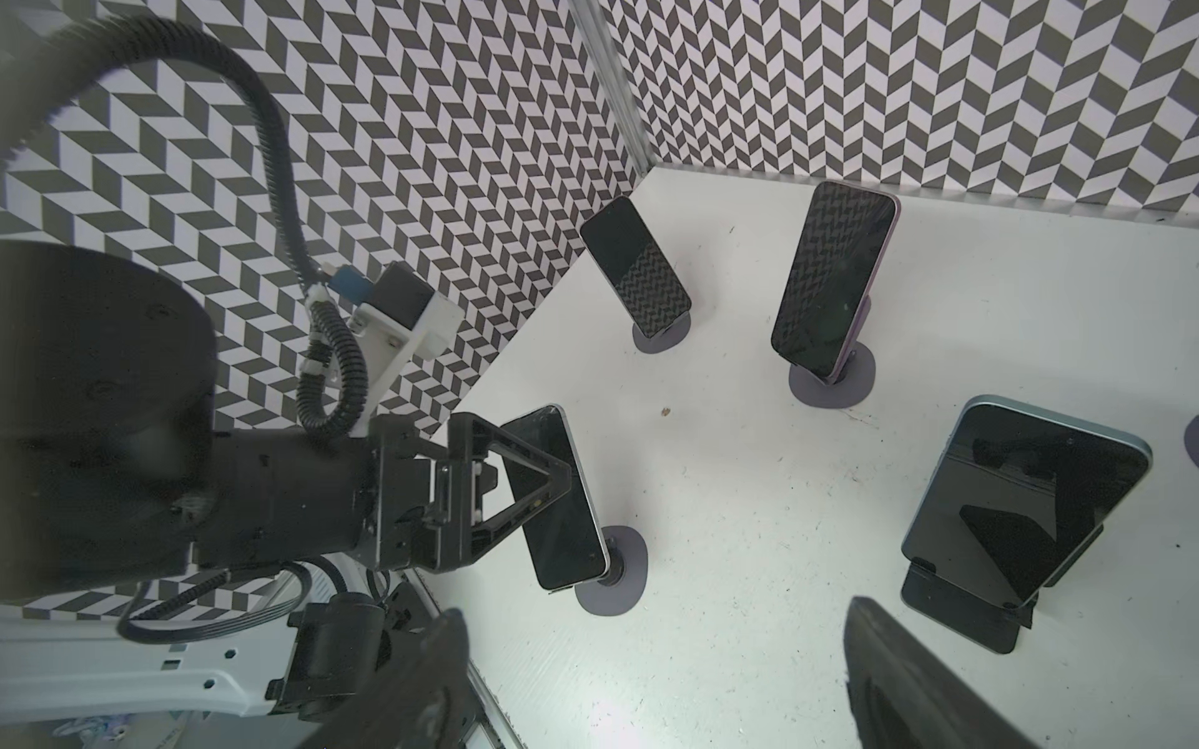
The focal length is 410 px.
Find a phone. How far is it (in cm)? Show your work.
Pixel: (851, 220)
Opposite edges: (791, 266), (867, 291)
Apparent span = sqrt((867 - 791)**2 + (291 - 266)**2) = 80 px
Real span ~ 6.5 cm
Depth = focal length * real span / apparent span = 410 * 6.5 / 80 = 33.3 cm
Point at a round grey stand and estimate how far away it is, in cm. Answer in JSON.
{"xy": [606, 597], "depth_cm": 41.7}
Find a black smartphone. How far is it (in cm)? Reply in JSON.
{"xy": [564, 537], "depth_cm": 37.6}
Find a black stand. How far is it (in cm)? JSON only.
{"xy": [668, 339], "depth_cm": 55.2}
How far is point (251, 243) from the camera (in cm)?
47.3
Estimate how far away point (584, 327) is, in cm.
62.9
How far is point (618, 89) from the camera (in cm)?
67.9
